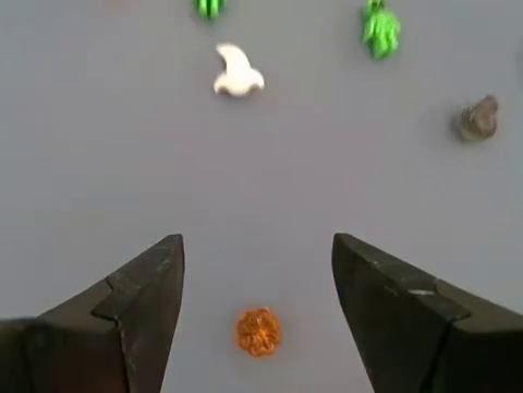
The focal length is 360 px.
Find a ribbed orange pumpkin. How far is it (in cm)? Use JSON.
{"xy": [258, 330], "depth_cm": 17.0}
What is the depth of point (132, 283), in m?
0.073
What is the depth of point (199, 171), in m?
0.187
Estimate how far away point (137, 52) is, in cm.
19.3
